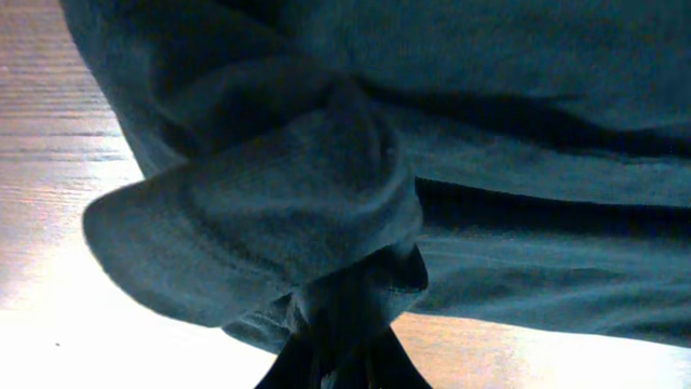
Prompt: What's the additional depth of the point at (69, 303) compared with the point at (634, 57)? Measure in centimeters. Roughly is fine. Say it as you would aloud.
Response: Fifteen centimetres.

Prompt: how far is the point at (79, 284) from the point at (673, 225) in real life
Measure in centimeters. Roughly is fine. Say it as you would aloud.
Response: Twenty-nine centimetres.

Prompt: Of the two, the point at (251, 39) and the point at (79, 284), which one is farther back?
Response: The point at (79, 284).

Prompt: How far is the point at (251, 39) to the point at (69, 303)? Measure in centimeters. Roughly is fine. Say it as you would aloud.
Response: Twenty-five centimetres.

Prompt: What is the depth value of the point at (130, 74)? Measure in centimeters. Roughly is fine. Say it as you would aloud.
Response: Nine centimetres.

Prompt: Distance, the point at (477, 223) to the point at (634, 57)? Measure in centimeters. Roughly is fine. Say it as you would aloud.
Response: Six centimetres.

